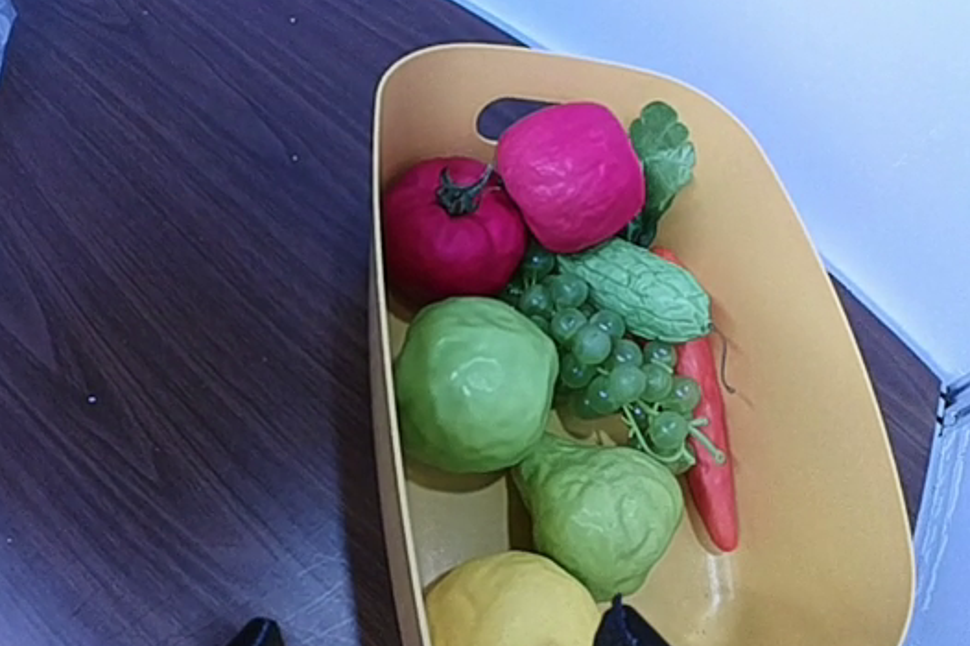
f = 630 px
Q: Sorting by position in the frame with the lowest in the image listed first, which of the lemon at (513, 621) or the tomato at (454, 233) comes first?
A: The lemon.
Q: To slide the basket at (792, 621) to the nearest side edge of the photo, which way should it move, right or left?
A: Right.
